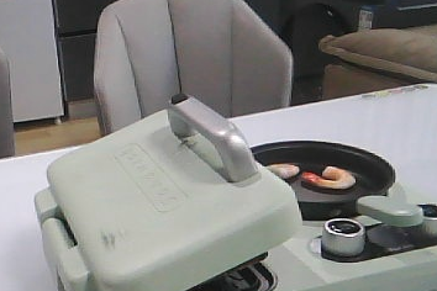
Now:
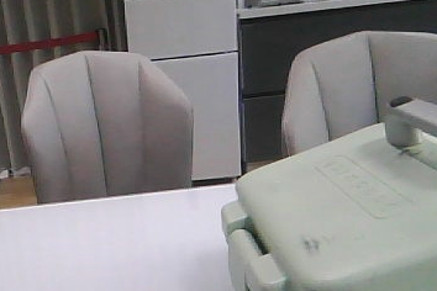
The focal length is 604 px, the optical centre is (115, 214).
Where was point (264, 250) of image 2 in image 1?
[73, 240]
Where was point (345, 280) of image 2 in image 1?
[134, 273]
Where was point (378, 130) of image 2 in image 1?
[163, 118]
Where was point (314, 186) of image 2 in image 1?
[112, 177]
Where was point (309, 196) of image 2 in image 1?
[108, 187]
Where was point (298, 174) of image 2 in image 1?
[99, 162]
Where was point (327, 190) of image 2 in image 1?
[123, 181]
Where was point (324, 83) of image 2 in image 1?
[129, 38]
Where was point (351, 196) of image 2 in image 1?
[141, 188]
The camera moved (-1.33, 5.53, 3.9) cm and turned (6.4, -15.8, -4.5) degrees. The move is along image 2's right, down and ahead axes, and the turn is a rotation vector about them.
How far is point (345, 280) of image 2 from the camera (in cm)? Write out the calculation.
Same point in image 1: (134, 273)
Lens distortion: small
With the camera's turn undone = (134, 273) rotated by (-6.4, 15.8, 4.5) degrees = (301, 355)
Disparity in y = 355 - 280 = 75 px
Pixels from centre = 355 - 214 = 141 px
Depth = (focal length * move down - pixels from centre * move ahead) / disparity = (604 * 5.53 - 141 * 3.9) / 75 = (3340.12 - 549.9) / 75 = 2790.22 / 75 = 37.2 cm
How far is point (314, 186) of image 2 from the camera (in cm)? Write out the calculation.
Same point in image 1: (112, 177)
Lens distortion: small
With the camera's turn undone = (112, 177) rotated by (-6.4, 15.8, 4.5) degrees = (283, 251)
Disparity in y = 251 - 186 = 65 px
Pixels from centre = 251 - 214 = 37 px
Depth = (focal length * move down - pixels from centre * move ahead) / disparity = (604 * 5.53 - 37 * 3.9) / 65 = (3340.12 - 144.3) / 65 = 3195.82 / 65 = 49.2 cm
